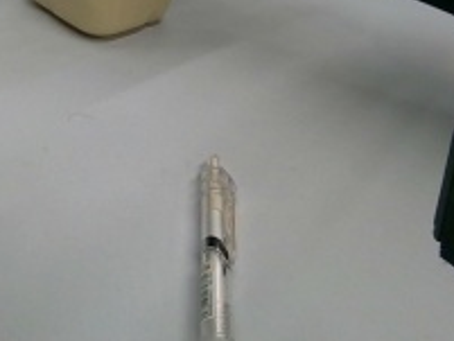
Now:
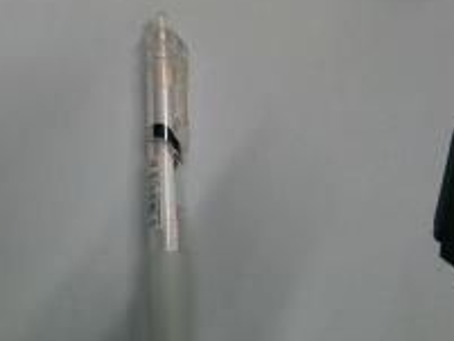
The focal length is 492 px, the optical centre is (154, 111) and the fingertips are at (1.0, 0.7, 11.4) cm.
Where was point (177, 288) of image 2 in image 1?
out of view
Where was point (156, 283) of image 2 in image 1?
out of view
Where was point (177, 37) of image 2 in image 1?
[228, 175]
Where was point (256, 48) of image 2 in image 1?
[293, 194]
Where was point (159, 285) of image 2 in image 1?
out of view
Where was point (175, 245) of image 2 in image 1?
[224, 333]
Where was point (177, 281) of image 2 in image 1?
out of view
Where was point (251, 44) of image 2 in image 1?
[290, 190]
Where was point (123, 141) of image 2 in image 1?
[179, 250]
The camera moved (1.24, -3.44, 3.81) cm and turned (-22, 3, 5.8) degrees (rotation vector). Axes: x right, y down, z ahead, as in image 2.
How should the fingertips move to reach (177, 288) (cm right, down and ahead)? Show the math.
Same point in image 1: out of view, so can't triangulate
Depth ≈ 14.3 cm
Right of the camera = (x - centre x) × depth / focal length = (177 - 154) × 14.3 / 492 = 0.7 cm
Down from the camera = (y - centre y) × depth / focal length = (288 - 111) × 14.3 / 492 = 5.1 cm
From the fingertips = (right, down, depth) - fingertips = (0.7, 5.1, 14.3) - (1.0, 0.7, 11.4) = (-0.3, 4.4, 2.9) cm
Would the fingertips close on that exact spot? no
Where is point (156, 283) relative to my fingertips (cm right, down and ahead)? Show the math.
Same point in image 1: out of view, so can't triangulate
Depth ≈ 14.3 cm
Right of the camera = (x - centre x) × depth / focal length = (156 - 154) × 14.3 / 492 = 0.1 cm
Down from the camera = (y - centre y) × depth / focal length = (283 - 111) × 14.3 / 492 = 5.0 cm
From the fingertips = (right, down, depth) - fingertips = (0.1, 5.0, 14.3) - (1.0, 0.7, 11.4) = (-0.9, 4.3, 2.9) cm
Would the fingertips close on that exact spot? no
